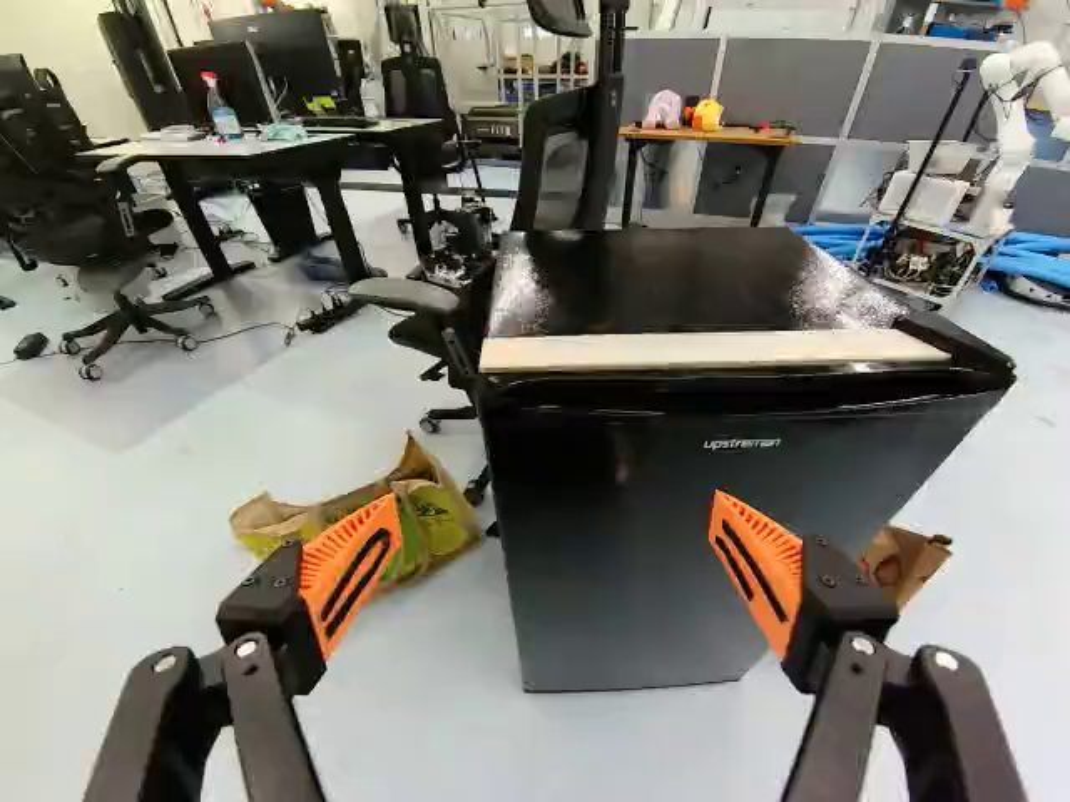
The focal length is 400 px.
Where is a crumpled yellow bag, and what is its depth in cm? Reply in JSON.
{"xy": [440, 523], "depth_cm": 98.9}
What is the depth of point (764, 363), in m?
0.34
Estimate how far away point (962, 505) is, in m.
1.17
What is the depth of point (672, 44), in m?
2.14
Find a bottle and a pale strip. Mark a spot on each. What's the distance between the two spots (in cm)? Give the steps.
Bottle: pixel (223, 111), depth ~ 152.7 cm
Pale strip: pixel (703, 348), depth ~ 35.4 cm
Difference in the image plane ~ 185.0 cm
Depth difference = 152.7 - 35.4 = 117.3 cm
Straight-line distance = sqrt(difference in the image plane**2 + depth difference**2) = sqrt(185.0**2 + 117.3**2) = 219.1 cm
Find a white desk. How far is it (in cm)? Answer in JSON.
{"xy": [251, 149], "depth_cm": 133.3}
